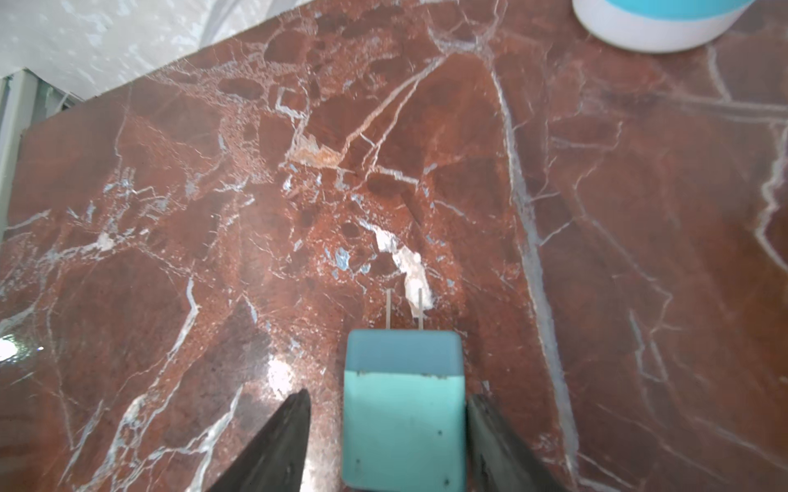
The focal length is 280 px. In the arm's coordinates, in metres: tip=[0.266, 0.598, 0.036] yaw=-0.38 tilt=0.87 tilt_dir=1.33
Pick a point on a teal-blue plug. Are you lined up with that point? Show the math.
Teal-blue plug: pixel (403, 408)
Going straight down, the gripper lands at: (386, 405)
Offset right in the picture ~ 0.007 m
Offset up in the picture ~ -0.001 m
Picture right, in the arm's axes = (cos(yaw), sin(yaw)) = (cos(-0.38), sin(-0.38)) = (0.929, -0.371)
Picture up, in the arm's axes = (-sin(yaw), cos(yaw)) = (0.371, 0.929)
Move = offset right * picture right + offset up * picture up = 0.007 * (0.929, -0.371) + (-0.001) * (0.371, 0.929) = (0.006, -0.004) m
Target = tip + move = (0.266, 0.598) + (0.006, -0.004) = (0.272, 0.594) m
Length of the move = sqrt(0.006**2 + (-0.004)**2) = 0.007 m
Lined up (within 0.02 m)? 0.007 < 0.02, so yes
